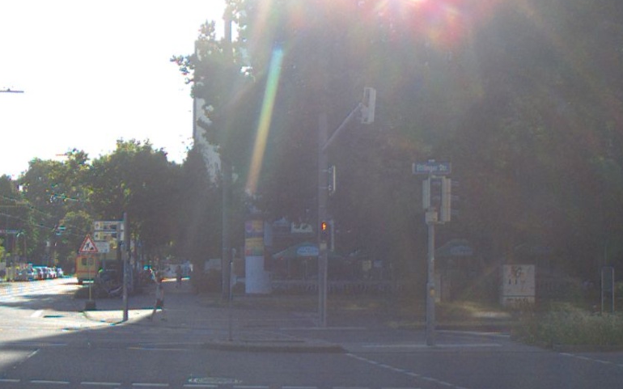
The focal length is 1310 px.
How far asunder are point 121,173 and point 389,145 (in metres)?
34.8

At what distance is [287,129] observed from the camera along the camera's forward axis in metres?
46.2

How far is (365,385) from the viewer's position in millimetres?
18339

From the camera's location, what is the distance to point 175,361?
70.8ft

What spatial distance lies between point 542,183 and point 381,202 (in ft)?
20.6

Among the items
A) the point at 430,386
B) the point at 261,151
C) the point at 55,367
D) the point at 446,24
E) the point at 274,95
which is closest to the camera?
the point at 430,386

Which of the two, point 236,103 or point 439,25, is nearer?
point 439,25

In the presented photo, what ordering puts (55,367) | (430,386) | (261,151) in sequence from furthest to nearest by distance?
(261,151) → (55,367) → (430,386)

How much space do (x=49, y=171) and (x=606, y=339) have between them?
57425 millimetres

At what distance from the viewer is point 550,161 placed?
142 feet

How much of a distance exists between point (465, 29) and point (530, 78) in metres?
2.72

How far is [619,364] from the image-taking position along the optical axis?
21756mm

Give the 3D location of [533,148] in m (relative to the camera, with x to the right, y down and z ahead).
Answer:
(7.20, -1.40, 43.21)

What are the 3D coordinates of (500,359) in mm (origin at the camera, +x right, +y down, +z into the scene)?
(3272, 2731, 22851)

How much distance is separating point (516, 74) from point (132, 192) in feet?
130

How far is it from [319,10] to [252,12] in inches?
366

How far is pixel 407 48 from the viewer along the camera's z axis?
47.6 metres

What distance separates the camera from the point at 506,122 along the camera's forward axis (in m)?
42.9

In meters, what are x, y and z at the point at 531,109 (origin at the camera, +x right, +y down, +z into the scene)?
(6.98, -2.56, 42.32)

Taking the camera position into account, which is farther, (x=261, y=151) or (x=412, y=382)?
(x=261, y=151)

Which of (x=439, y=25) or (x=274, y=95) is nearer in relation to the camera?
(x=439, y=25)

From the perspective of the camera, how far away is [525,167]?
151 ft

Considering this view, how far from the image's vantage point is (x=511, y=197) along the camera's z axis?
47.2 m
